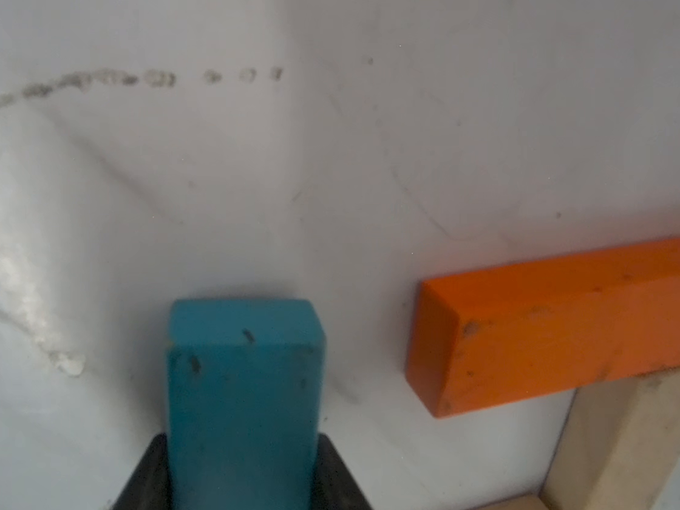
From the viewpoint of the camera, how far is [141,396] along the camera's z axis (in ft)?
0.283

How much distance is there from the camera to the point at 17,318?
67 mm

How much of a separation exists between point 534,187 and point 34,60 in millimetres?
102

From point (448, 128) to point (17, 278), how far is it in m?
0.087

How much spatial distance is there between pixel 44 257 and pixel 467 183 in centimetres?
8.6

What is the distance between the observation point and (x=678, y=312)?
0.119m

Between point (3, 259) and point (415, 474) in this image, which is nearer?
point (3, 259)

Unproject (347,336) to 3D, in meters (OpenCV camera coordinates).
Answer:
(0.001, 0.018, 0.102)

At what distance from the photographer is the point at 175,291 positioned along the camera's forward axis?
78mm

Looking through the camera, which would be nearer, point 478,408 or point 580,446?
point 478,408

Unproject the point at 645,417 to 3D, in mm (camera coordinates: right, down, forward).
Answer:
(80, 41, 139)

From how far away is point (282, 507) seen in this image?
8.6 centimetres

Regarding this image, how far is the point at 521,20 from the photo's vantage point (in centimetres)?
8.3

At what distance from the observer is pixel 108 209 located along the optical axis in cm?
6.6

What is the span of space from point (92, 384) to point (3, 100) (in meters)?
0.056

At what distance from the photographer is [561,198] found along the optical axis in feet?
0.352

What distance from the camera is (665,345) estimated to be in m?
0.124

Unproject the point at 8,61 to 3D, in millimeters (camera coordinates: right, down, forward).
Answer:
(-49, -27, 50)

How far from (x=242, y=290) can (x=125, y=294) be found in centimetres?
2.4

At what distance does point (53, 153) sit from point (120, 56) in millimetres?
19

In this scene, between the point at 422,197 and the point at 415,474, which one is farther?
the point at 415,474

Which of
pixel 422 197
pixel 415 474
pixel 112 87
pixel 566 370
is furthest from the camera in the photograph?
pixel 415 474

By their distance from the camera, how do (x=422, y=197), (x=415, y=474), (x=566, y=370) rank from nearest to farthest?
(x=422, y=197)
(x=566, y=370)
(x=415, y=474)
